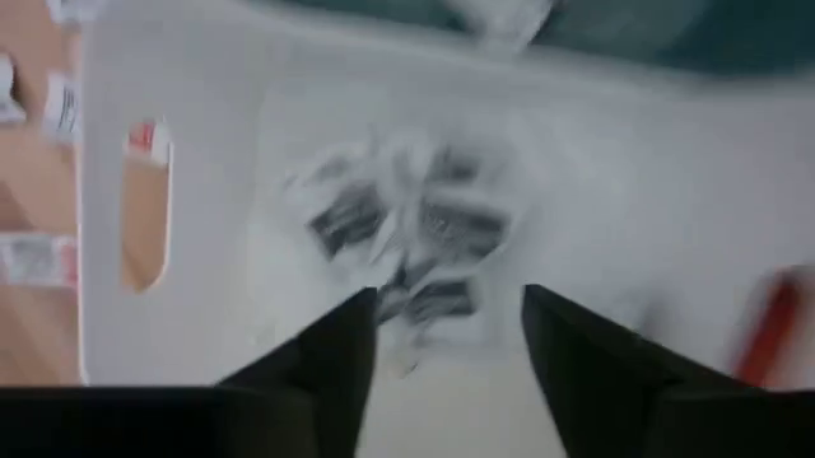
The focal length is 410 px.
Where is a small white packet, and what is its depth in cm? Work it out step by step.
Pixel: (60, 115)
Opposite edges: (61, 74), (61, 141)
Apparent size = 141 - 74 = 67 px
True size ≈ 3.2 cm
Depth = focal length × true size / apparent size = 410 × 3.2 / 67 = 19.6 cm
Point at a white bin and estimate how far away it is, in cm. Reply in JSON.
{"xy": [268, 82], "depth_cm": 17.4}
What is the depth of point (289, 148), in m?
0.18
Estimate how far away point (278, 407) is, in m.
0.05
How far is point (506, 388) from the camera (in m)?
0.19
